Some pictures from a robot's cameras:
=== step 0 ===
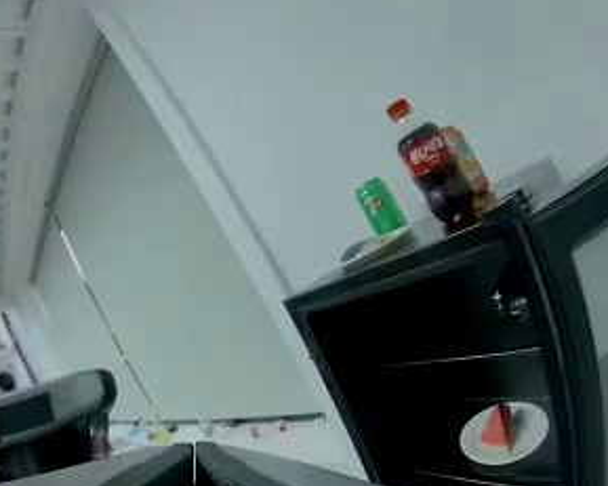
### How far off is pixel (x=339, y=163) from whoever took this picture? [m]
Around 0.813 m.

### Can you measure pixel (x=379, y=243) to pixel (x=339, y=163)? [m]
Close to 0.374 m.

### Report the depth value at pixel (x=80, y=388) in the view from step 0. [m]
Close to 0.143 m.

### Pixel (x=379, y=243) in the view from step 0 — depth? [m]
It's roughly 0.495 m from the lens.

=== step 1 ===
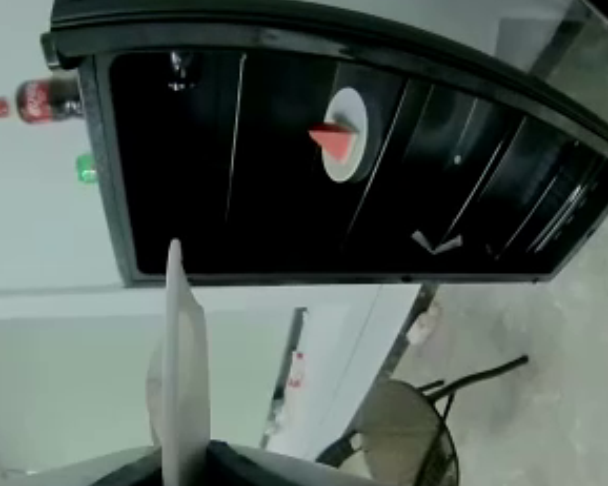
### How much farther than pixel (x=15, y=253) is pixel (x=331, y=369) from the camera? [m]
Looks like 0.646 m.

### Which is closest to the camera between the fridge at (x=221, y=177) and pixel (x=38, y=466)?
The fridge at (x=221, y=177) is closest.

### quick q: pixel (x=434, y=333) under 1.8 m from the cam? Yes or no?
Yes

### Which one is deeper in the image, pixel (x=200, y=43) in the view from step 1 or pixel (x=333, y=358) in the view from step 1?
I'd go with pixel (x=333, y=358) in the view from step 1.

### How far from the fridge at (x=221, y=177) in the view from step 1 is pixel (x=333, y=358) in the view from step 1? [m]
Straight line: 1.009 m.

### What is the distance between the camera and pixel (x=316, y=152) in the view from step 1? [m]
Roughly 0.666 m from the viewpoint.

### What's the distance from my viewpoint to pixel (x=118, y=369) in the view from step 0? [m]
The camera is 2.046 m from pixel (x=118, y=369) in the view from step 0.

